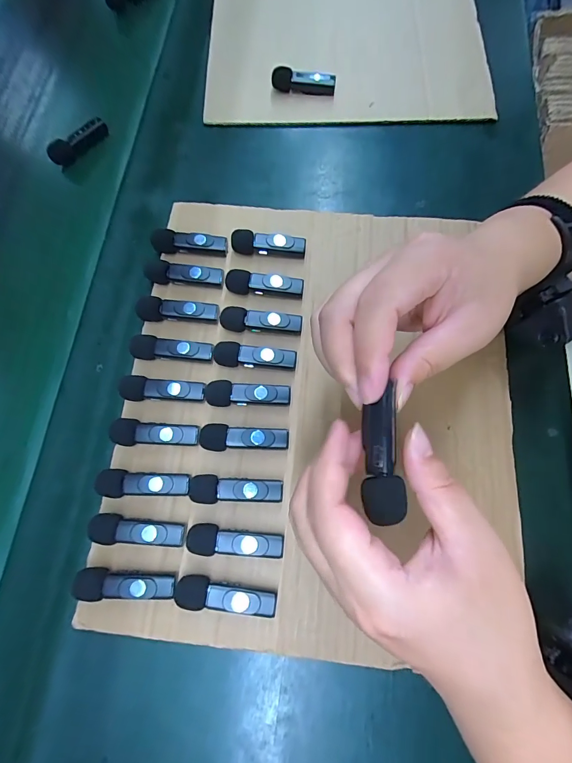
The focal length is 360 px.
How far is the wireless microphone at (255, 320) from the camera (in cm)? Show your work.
Opposite edges: (219, 318), (302, 322)
Physical size across the view: about 6.7 cm
Apparent size = sqrt((302 - 219)^2 + (322 - 318)^2) = 83 px
Distance = focal length * physical size / apparent size = 360 * 6.7 / 83 = 29.1 cm
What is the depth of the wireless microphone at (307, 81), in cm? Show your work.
Opposite edges: (271, 78), (335, 87)
Physical size across the view: about 6.6 cm
Apparent size = sqrt((335 - 271)^2 + (87 - 78)^2) = 65 px
Distance = focal length * physical size / apparent size = 360 * 6.6 / 65 = 36.6 cm
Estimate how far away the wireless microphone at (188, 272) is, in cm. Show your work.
Opposite edges: (144, 270), (223, 281)
Physical size across the view: about 6.7 cm
Apparent size = sqrt((223 - 144)^2 + (281 - 270)^2) = 80 px
Distance = focal length * physical size / apparent size = 360 * 6.7 / 80 = 30.1 cm
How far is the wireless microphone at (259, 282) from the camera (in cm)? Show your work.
Opposite edges: (225, 279), (303, 289)
Physical size across the view: about 6.6 cm
Apparent size = sqrt((303 - 225)^2 + (289 - 279)^2) = 79 px
Distance = focal length * physical size / apparent size = 360 * 6.6 / 79 = 30.1 cm
